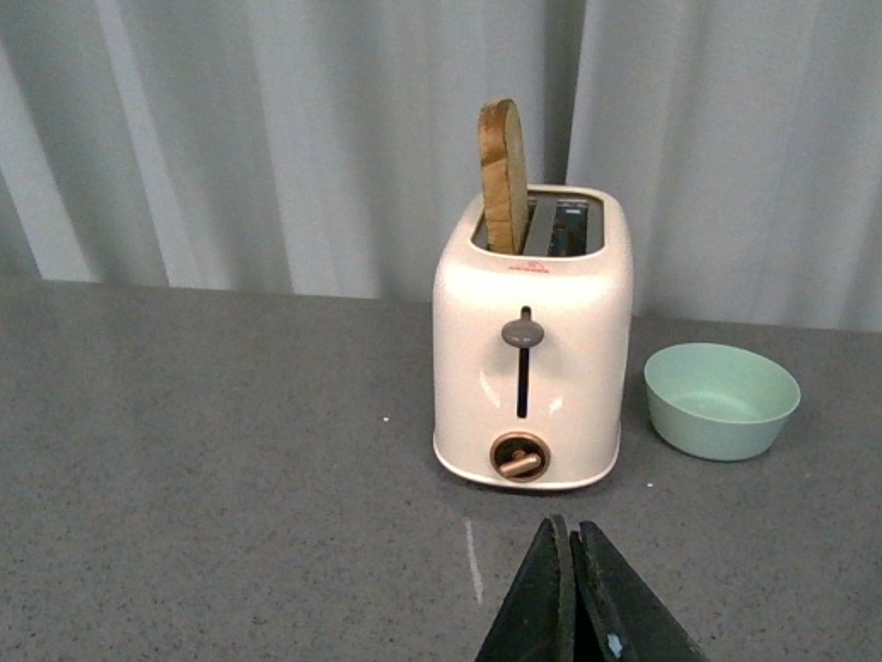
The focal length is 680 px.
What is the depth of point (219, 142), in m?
0.702
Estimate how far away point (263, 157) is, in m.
0.701
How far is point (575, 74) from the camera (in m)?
0.620
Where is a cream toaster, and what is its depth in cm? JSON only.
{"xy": [531, 323], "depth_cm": 38.6}
